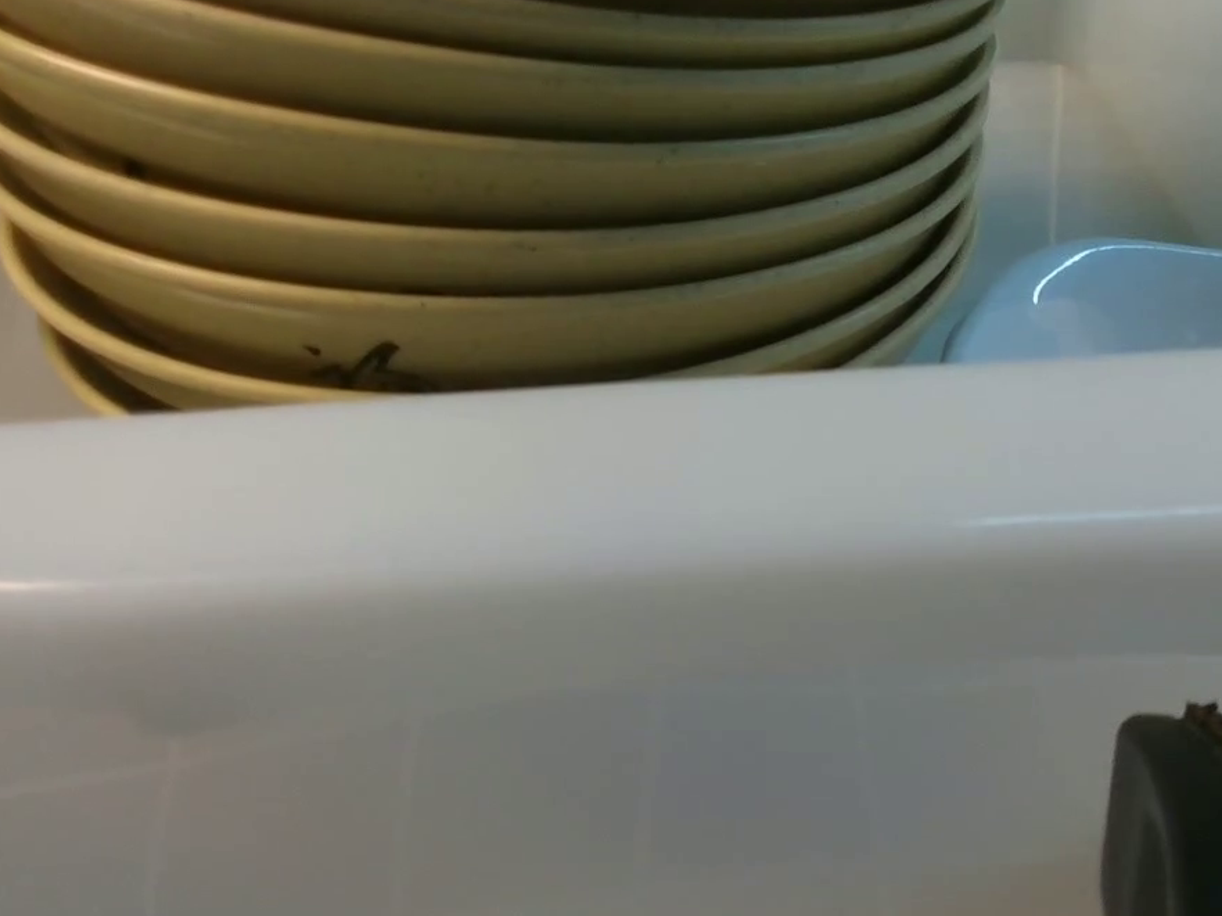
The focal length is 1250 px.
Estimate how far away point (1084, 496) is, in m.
0.128
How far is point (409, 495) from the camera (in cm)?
13.0
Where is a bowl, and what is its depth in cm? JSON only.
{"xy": [180, 40], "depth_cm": 18.6}
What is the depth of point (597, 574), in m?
0.125
